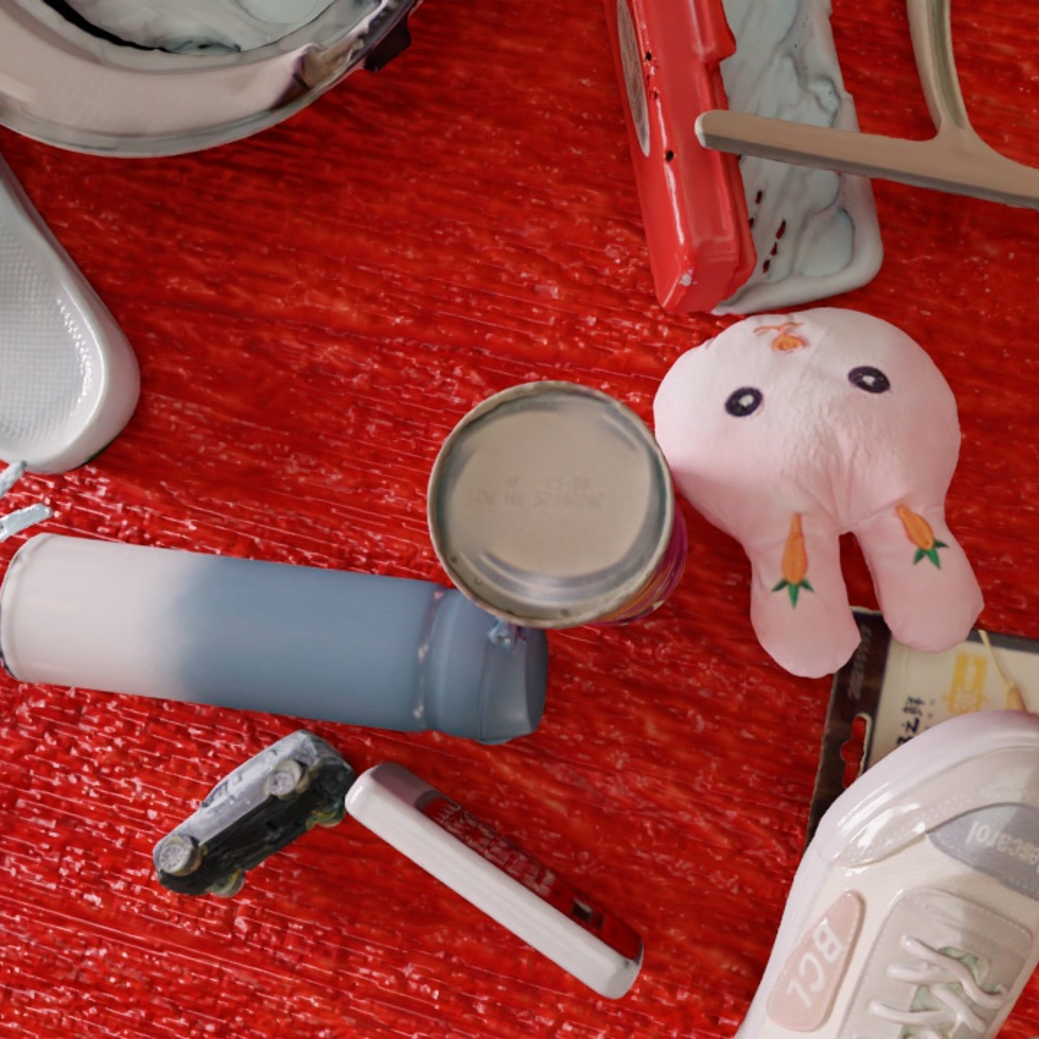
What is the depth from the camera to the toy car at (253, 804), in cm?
55.6
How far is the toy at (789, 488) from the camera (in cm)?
51.6
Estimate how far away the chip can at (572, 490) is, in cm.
46.6
